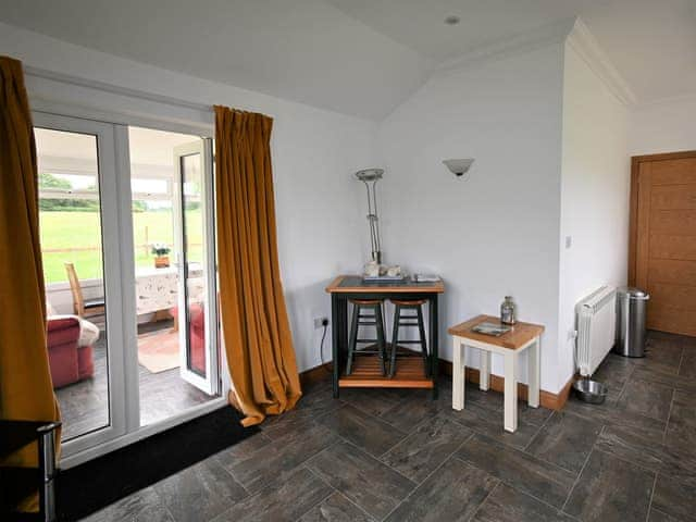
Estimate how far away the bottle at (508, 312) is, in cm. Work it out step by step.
Edges: (508, 295), (508, 324)
Actual size ≈ 22.1 cm
Size in pixels = 324 - 295 = 29 px
Focal length ≈ 390 px
Distance from the camera = focal length * actual size / size in pixels = 390 * 22.1 / 29 = 297.2 cm
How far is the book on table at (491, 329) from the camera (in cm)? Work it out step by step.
Edges: (472, 327), (508, 331)
Actual size ≈ 26.3 cm
Size in pixels = sqrt((508 - 472)^2 + (331 - 327)^2) = 36 px
Distance from the camera = focal length * actual size / size in pixels = 390 * 26.3 / 36 = 284.9 cm
